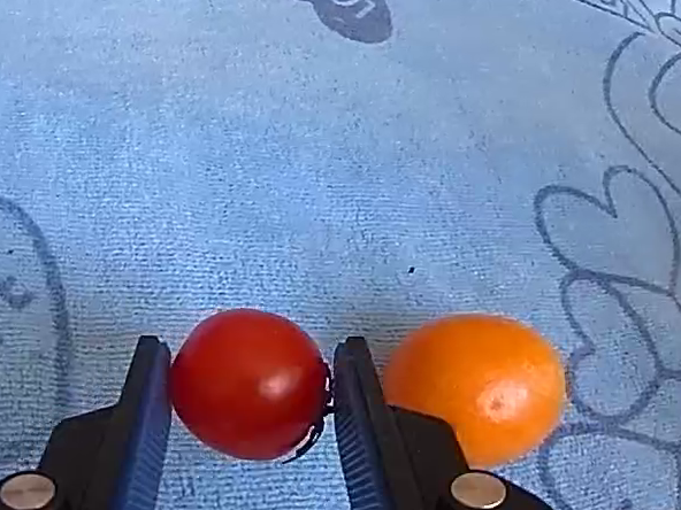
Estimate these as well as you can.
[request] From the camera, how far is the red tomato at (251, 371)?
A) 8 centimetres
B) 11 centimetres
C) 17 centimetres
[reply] B) 11 centimetres
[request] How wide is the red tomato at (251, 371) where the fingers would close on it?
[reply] 3 centimetres
